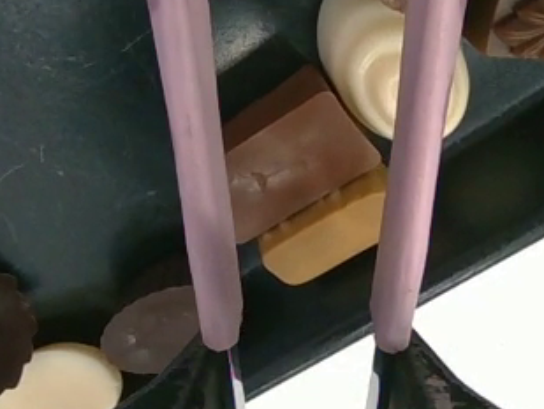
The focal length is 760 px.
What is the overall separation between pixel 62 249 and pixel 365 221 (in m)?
0.07

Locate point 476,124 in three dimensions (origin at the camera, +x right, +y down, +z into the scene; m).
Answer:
(0.045, -0.018, 0.167)

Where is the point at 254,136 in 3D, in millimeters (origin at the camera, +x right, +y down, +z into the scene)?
(-3, -13, 146)

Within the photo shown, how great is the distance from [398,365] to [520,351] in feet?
0.41

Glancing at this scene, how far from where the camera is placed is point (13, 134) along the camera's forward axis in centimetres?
15.8

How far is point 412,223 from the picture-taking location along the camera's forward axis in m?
0.11

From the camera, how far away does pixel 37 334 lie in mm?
196

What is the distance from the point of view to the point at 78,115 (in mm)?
157

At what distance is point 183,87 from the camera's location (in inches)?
3.77

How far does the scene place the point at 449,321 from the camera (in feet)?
0.69

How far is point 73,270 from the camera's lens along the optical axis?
7.23 inches

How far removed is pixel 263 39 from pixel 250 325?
0.225 feet

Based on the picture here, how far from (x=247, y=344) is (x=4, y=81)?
79mm

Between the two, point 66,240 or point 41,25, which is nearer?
point 41,25

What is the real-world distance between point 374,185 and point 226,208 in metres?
0.05

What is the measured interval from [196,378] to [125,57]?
0.07 metres

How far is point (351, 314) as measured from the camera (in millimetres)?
171

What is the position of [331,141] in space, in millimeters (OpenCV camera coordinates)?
(12, -12, 147)

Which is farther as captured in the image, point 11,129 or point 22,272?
point 22,272

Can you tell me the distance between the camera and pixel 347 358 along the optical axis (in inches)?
8.48
